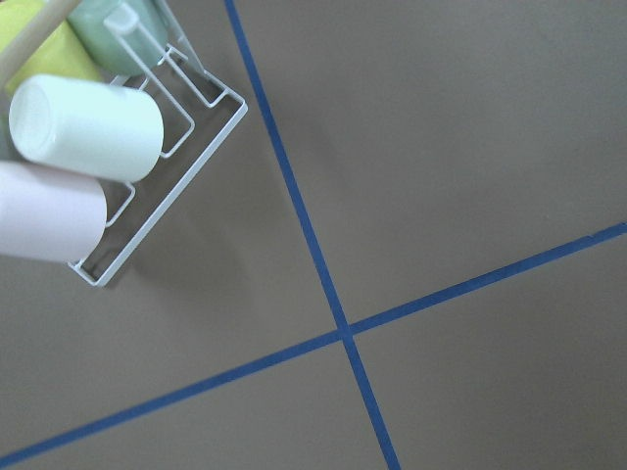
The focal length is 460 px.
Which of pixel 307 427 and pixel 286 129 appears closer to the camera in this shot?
pixel 307 427

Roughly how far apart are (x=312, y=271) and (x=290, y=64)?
210mm

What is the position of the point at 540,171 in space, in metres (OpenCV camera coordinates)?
(0.204, -0.059, 0.410)

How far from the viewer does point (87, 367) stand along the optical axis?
1.369ft

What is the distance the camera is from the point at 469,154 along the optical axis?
0.420 metres

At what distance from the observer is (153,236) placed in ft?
1.426

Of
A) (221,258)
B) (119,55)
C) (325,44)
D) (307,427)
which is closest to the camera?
(119,55)

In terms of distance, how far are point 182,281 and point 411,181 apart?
0.231 m

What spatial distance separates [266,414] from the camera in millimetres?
394

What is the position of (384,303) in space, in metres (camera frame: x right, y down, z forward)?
(0.062, 0.058, 0.402)

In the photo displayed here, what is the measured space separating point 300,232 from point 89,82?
206mm

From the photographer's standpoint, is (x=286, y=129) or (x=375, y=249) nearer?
(x=375, y=249)

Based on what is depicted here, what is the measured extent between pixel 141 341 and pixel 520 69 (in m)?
0.436

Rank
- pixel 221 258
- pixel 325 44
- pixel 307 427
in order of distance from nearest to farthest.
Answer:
1. pixel 307 427
2. pixel 221 258
3. pixel 325 44

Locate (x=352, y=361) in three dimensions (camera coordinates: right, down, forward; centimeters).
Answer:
(3.3, 10.8, 39.6)

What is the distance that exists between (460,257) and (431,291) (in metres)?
0.040

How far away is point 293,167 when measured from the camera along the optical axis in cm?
43.5

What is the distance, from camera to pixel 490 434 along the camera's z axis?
0.374 metres

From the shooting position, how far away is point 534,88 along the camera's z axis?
42.6cm

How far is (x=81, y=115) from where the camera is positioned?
0.305 m

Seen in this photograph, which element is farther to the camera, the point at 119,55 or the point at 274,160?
the point at 274,160

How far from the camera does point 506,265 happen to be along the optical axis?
39.8 cm

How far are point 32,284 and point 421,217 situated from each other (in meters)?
0.374
